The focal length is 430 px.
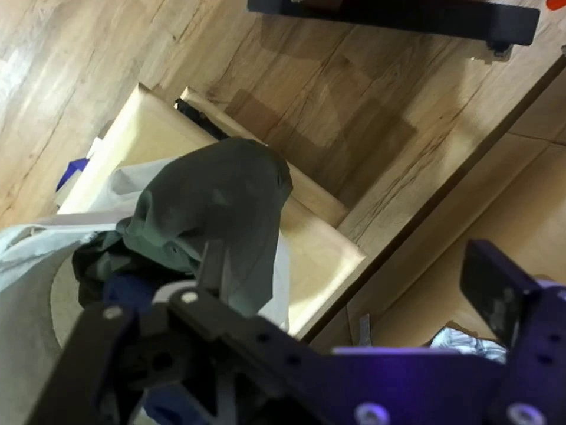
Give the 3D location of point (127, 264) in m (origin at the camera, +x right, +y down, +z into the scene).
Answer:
(-0.227, 0.076, 0.620)

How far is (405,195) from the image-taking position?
4.077 feet

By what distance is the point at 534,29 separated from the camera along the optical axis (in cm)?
100.9

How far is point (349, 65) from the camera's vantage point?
1.168 metres

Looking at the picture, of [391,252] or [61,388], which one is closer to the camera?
[61,388]

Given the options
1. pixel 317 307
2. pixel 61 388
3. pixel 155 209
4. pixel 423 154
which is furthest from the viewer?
pixel 423 154

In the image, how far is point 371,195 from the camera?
1251mm

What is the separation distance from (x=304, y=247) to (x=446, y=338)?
12.11 inches

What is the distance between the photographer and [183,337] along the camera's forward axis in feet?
0.362

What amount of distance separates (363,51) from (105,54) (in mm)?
712

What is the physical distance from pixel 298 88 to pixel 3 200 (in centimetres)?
97.8

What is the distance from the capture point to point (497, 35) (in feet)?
3.376

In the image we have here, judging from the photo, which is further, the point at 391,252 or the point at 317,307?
the point at 391,252

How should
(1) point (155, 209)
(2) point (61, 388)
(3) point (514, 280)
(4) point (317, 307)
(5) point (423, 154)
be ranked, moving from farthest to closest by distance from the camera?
1. (5) point (423, 154)
2. (4) point (317, 307)
3. (1) point (155, 209)
4. (3) point (514, 280)
5. (2) point (61, 388)

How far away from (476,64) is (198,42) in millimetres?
734

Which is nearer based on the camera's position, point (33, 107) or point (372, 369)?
point (372, 369)

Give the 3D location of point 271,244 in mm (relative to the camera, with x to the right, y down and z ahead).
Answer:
(-12, 33, 446)

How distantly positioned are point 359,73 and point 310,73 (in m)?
0.131

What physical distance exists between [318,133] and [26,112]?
33.74 inches

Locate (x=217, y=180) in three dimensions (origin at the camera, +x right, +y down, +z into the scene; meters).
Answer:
(-0.066, -0.031, 0.428)

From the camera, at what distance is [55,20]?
117.6 cm

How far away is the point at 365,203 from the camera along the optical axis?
1.258 metres

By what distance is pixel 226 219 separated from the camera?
406 millimetres
